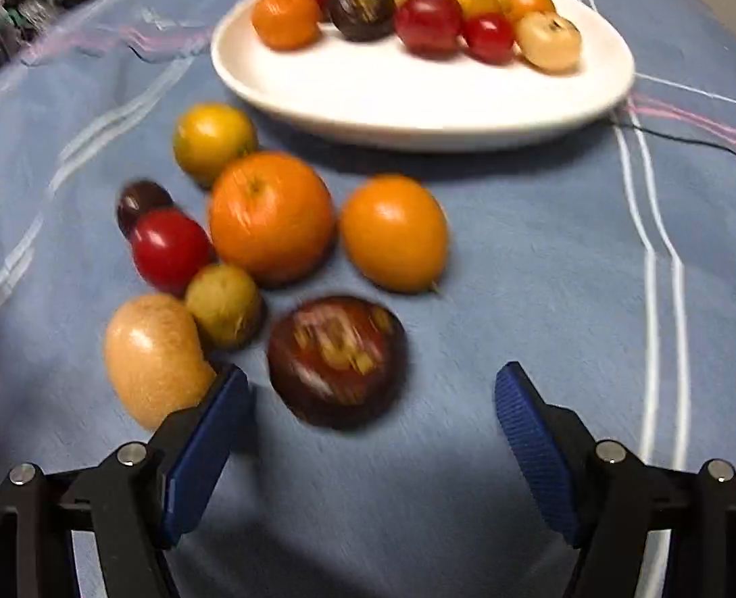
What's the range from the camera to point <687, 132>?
17.4 cm
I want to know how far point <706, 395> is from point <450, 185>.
13.4 cm
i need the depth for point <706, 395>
11.0 cm
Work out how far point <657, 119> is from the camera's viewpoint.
18.2 cm
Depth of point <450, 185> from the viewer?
16.7 cm
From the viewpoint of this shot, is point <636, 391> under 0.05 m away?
no
